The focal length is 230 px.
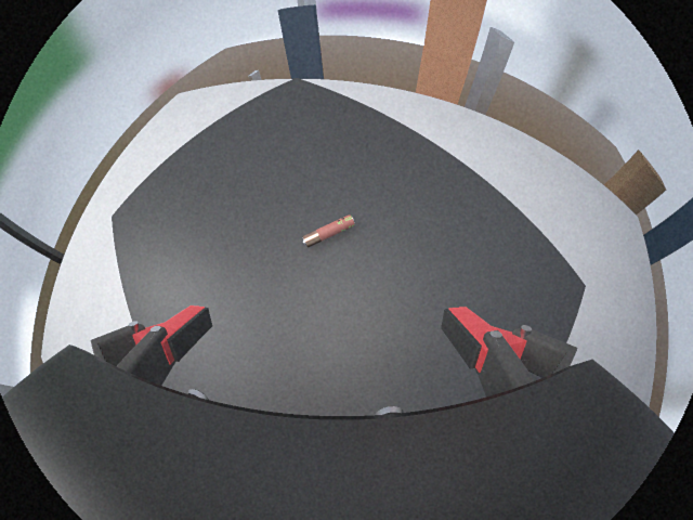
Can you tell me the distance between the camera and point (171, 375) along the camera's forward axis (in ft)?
0.494

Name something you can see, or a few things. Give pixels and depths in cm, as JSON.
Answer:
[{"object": "battery", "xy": [328, 231], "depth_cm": 18.6}]

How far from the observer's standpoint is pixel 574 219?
199 millimetres

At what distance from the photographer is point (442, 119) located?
259 millimetres

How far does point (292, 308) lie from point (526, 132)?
9.278 ft

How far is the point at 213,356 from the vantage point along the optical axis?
159 mm

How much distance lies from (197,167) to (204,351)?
226 mm

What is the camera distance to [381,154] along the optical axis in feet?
0.755

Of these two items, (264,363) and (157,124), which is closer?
(264,363)

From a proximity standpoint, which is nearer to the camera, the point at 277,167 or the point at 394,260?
the point at 394,260

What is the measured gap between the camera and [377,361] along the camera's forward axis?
0.157 m

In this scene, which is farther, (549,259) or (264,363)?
(549,259)

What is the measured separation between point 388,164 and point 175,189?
0.860 ft

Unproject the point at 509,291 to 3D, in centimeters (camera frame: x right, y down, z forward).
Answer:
(14.7, 2.9, 17.1)

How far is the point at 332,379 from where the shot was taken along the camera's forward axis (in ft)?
0.502

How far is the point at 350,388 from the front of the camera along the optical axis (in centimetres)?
15.0

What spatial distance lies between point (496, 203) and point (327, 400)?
0.805 feet

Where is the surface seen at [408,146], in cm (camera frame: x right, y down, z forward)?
(7.1, -12.9, 23.5)
